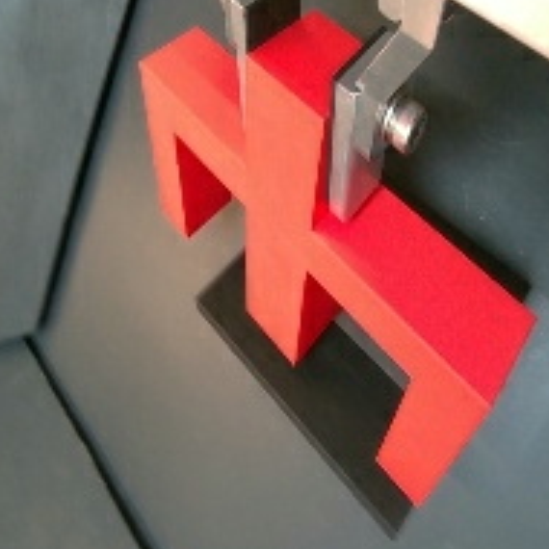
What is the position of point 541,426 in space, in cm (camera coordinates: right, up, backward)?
(10.6, -4.5, -17.8)

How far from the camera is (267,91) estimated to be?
13.0 cm

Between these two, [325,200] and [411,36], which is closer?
[411,36]

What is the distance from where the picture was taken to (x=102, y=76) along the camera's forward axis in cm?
29.9

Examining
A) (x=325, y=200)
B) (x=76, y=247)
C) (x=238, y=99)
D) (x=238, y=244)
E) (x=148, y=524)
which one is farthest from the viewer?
(x=76, y=247)

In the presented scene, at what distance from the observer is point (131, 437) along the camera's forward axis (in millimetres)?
312

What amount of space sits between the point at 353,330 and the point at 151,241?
14.7cm

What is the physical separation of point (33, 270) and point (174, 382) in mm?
138

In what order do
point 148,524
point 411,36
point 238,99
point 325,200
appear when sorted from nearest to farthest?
1. point 411,36
2. point 325,200
3. point 238,99
4. point 148,524

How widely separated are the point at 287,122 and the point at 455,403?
77mm

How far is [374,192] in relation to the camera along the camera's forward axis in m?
0.15

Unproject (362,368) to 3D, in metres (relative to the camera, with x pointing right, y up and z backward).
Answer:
(0.040, -0.032, -0.207)

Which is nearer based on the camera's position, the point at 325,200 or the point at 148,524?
the point at 325,200

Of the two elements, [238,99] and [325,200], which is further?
[238,99]

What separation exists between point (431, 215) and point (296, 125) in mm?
88

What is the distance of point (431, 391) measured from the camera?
13.3 centimetres

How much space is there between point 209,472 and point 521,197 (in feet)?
0.66

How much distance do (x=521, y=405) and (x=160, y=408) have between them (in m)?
0.21

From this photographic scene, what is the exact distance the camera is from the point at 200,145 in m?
0.17

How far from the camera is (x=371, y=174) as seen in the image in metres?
0.14

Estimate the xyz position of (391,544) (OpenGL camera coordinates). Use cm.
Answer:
(5.5, -9.5, -21.4)

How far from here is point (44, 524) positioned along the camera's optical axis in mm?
308

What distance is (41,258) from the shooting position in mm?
336
